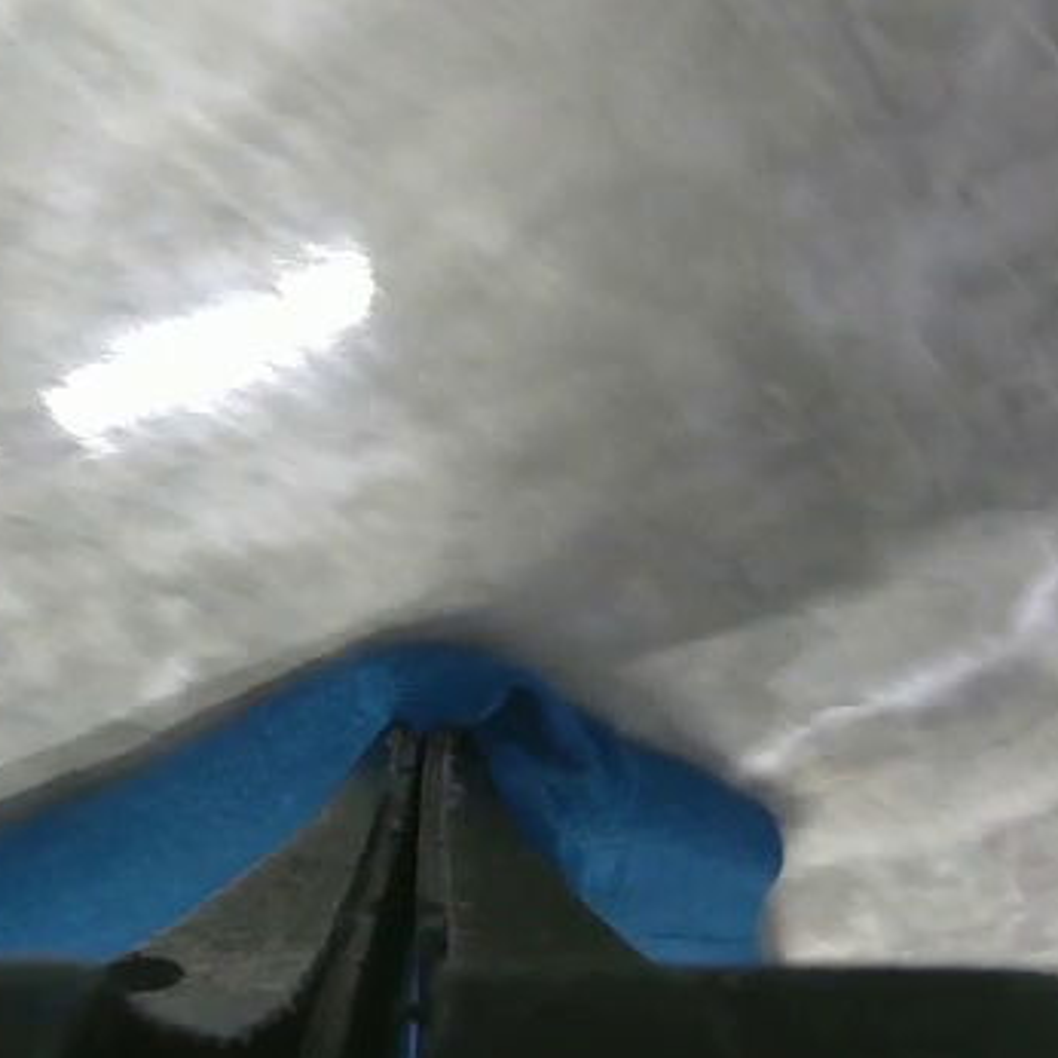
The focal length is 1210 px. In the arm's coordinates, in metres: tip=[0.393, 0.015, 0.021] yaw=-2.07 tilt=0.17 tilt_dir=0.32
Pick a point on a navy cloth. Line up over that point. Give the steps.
Navy cloth: pixel (665, 845)
Where the gripper would land: (434, 708)
Offset right in the image: about 0.032 m
Offset up in the image: about -0.018 m
Image right, in the arm's axes = (cos(yaw), sin(yaw)) = (cos(-2.07), sin(-2.07)) = (-0.479, -0.878)
Image up, in the arm's axes = (-sin(yaw), cos(yaw)) = (0.878, -0.479)
Move = offset right * image right + offset up * image up = 0.032 * (-0.479, -0.878) + (-0.018) * (0.878, -0.479) = (-0.031, -0.019) m
New position = tip + move = (0.393, 0.015) + (-0.031, -0.019) = (0.362, -0.004) m
Length of the move = sqrt((-0.031)^2 + (-0.019)^2) = 0.036 m
Lined up before the move (within 0.02 m)? 0.036 >= 0.02, so no
